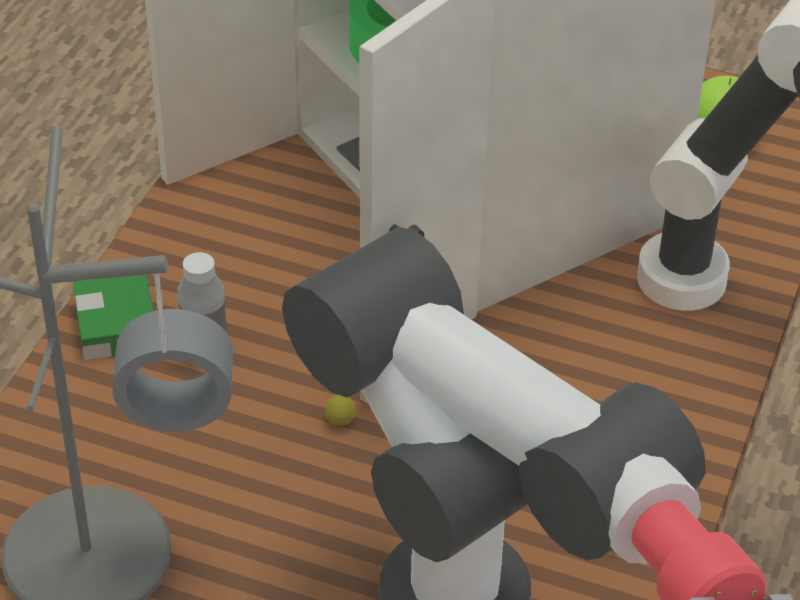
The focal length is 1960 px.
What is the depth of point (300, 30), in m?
2.09
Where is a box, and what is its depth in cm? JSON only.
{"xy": [109, 311], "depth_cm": 195.1}
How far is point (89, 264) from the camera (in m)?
1.52
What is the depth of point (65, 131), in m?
3.48
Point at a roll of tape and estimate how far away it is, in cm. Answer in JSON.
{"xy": [171, 397], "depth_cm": 166.4}
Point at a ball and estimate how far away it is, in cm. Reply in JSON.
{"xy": [340, 410], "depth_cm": 186.4}
